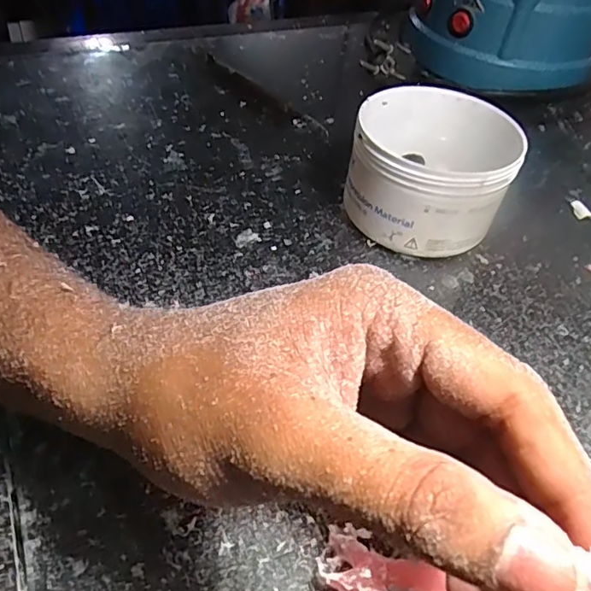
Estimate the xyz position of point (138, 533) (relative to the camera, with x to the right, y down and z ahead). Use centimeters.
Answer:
(-5.7, 8.6, 19.9)

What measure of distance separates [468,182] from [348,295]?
0.524 ft

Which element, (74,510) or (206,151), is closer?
(74,510)

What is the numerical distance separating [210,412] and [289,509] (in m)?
0.10

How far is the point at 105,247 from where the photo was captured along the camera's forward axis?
11.61 inches

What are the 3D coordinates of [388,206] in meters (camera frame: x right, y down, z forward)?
(0.051, -0.049, 0.297)

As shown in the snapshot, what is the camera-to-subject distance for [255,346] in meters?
0.14

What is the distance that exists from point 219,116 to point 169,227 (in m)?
0.13

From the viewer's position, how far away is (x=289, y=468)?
0.12 m

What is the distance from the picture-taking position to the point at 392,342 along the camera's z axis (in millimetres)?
142

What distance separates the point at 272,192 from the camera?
0.34m

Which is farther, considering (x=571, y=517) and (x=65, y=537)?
(x=65, y=537)

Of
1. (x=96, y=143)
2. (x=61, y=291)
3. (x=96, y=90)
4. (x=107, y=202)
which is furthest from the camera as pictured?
(x=96, y=90)

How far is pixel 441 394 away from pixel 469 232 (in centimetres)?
18.4

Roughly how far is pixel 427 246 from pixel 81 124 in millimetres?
254

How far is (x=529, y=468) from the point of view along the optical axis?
0.13 meters

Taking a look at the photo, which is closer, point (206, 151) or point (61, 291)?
point (61, 291)

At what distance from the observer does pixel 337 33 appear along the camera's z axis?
530 millimetres

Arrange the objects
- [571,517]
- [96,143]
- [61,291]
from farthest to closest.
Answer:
[96,143] → [61,291] → [571,517]

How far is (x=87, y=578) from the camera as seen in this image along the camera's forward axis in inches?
7.34

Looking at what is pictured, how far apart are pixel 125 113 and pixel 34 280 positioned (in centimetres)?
25.0

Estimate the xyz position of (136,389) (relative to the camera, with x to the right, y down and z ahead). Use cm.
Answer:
(-4.3, 2.5, 14.5)

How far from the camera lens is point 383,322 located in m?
0.14
